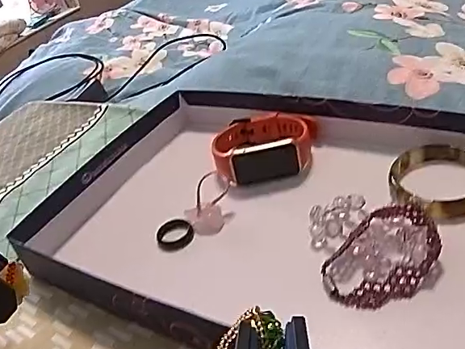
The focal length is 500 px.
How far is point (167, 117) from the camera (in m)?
0.385
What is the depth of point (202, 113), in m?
0.390
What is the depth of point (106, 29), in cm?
107.9
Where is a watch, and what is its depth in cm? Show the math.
Location: (261, 149)
Edges: (213, 157), (312, 140)
Apparent size = sqrt((312 - 213)^2 + (157 - 140)^2) = 100 px
Actual size ≈ 6.4 cm
Distance = focal length * actual size / apparent size = 500 * 6.4 / 100 = 32.0 cm
